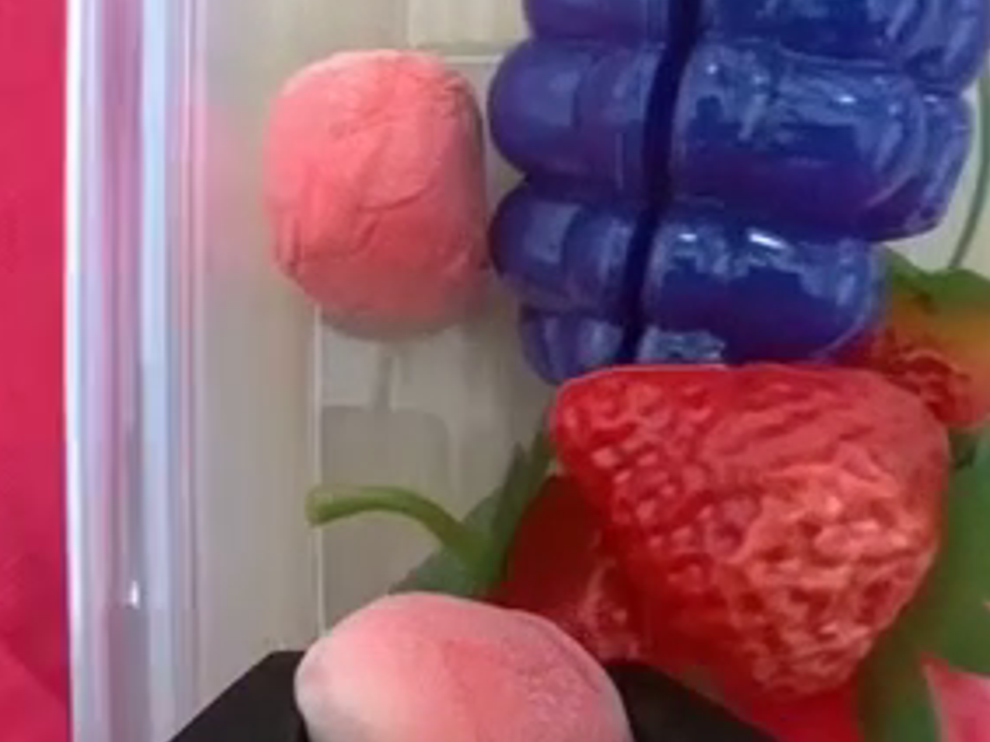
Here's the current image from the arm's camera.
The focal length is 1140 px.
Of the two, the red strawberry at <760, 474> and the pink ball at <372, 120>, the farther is the pink ball.
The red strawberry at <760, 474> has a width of 1.1 in.
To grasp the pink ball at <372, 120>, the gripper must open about 0.9 in.
